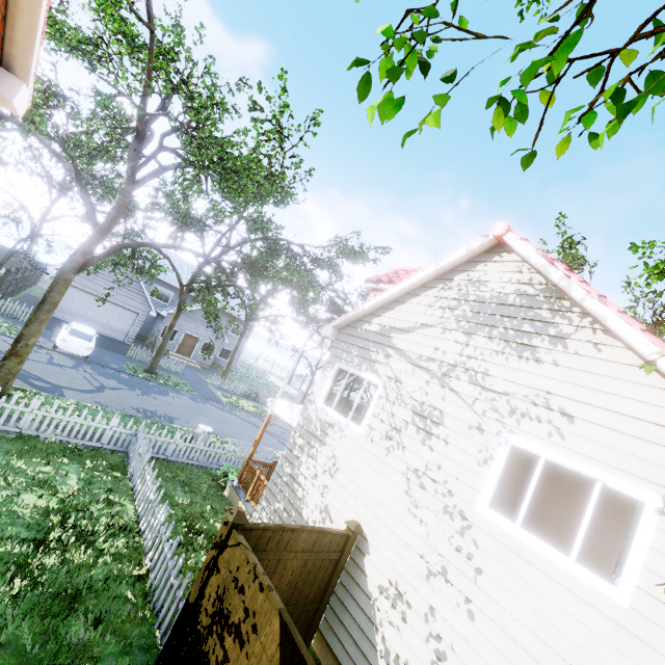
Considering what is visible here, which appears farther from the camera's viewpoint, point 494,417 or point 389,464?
point 389,464

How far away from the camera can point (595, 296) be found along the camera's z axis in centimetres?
540

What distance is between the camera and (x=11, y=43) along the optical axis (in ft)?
13.2

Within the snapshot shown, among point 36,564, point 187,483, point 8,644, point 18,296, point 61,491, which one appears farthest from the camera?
point 18,296

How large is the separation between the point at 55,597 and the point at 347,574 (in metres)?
5.00

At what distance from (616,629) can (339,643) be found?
4.66 meters

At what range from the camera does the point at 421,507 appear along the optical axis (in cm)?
629

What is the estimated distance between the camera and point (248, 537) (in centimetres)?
536

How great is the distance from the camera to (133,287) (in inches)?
977

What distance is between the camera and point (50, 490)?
24.2ft

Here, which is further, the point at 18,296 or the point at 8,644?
the point at 18,296

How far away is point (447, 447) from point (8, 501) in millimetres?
8651

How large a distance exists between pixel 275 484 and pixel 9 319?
2055cm

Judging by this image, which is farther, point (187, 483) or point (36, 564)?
point (187, 483)

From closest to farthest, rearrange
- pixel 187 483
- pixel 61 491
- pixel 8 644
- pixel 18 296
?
1. pixel 8 644
2. pixel 61 491
3. pixel 187 483
4. pixel 18 296

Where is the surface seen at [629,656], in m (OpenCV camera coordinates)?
(3.46, 3.77, 3.88)

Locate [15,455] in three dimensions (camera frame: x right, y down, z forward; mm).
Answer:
(-7757, 3009, 8125)

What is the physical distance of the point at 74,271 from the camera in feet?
35.9

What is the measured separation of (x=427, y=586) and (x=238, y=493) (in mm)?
6888

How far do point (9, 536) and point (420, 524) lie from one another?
741 cm

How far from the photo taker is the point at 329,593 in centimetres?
664

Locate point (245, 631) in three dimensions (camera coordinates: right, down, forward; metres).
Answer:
(-1.07, 3.68, 4.10)

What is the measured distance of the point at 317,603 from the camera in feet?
21.5
